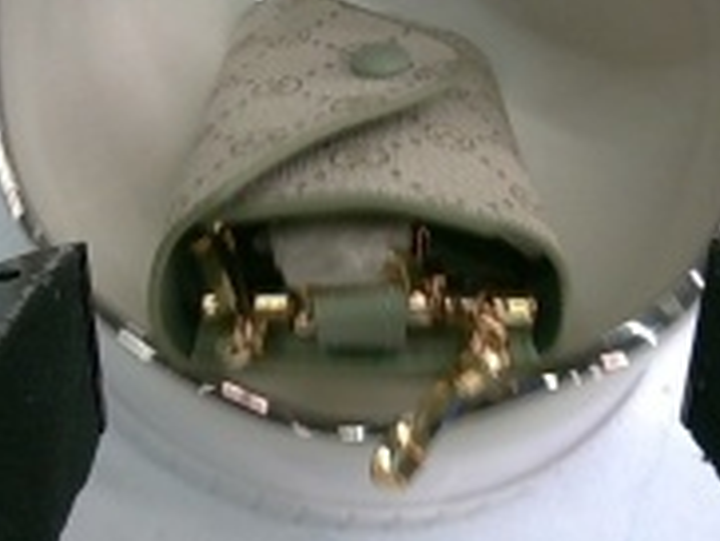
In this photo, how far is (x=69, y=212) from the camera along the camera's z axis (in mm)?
144

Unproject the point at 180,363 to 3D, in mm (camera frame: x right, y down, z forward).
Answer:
(-27, 14, 128)

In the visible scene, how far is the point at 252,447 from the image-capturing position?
0.183 meters

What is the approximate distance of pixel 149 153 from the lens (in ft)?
0.539

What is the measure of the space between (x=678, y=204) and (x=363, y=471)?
84 mm

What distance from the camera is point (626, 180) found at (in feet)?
0.515

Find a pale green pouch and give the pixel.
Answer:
[360, 125]

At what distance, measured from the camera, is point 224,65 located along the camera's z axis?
0.176 m

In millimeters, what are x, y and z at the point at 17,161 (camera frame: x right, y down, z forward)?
(-54, -17, 136)

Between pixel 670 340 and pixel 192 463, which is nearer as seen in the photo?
pixel 192 463

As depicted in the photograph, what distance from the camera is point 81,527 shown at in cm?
18.1

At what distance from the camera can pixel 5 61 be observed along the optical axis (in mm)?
136

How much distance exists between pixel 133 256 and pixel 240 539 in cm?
7.3

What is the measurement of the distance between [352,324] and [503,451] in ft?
0.220

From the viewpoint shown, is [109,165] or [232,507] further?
[232,507]

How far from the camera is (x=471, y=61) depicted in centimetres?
18.0

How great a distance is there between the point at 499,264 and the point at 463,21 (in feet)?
0.193

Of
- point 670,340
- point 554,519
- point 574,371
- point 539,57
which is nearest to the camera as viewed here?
point 574,371
